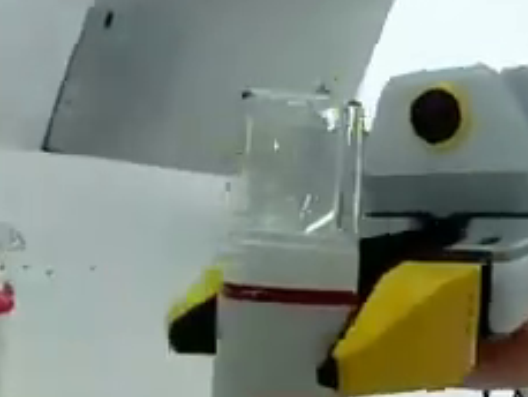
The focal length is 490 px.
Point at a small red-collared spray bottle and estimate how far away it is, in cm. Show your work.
Location: (291, 261)
Opposite edges: (218, 348), (326, 356)
Size in the image = √((326 - 218)² + (356 - 348)²) = 108 px
Actual size ≈ 2.1 cm
Depth = focal length · actual size / size in the image = 490 · 2.1 / 108 = 9.5 cm
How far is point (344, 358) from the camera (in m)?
0.088
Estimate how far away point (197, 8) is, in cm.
287.5
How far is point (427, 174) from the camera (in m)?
0.201
